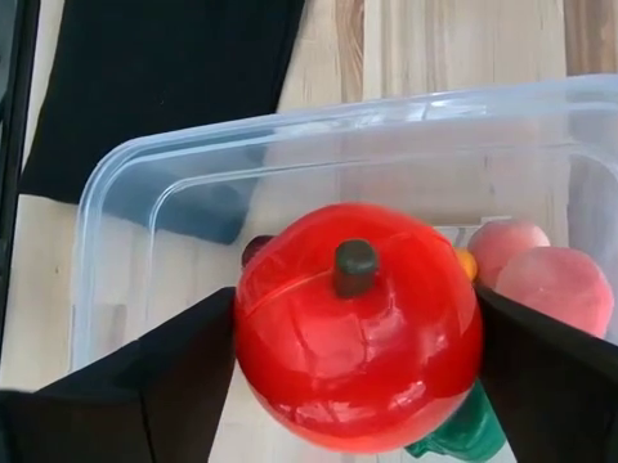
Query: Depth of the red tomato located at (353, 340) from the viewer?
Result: Around 79 millimeters.
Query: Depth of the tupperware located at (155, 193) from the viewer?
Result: Around 155 millimeters.
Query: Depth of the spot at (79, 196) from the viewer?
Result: Around 236 millimeters.
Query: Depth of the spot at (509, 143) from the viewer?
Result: Around 111 millimeters.
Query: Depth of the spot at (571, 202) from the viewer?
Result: Around 170 millimeters.
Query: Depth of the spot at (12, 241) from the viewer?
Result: Around 270 millimeters.
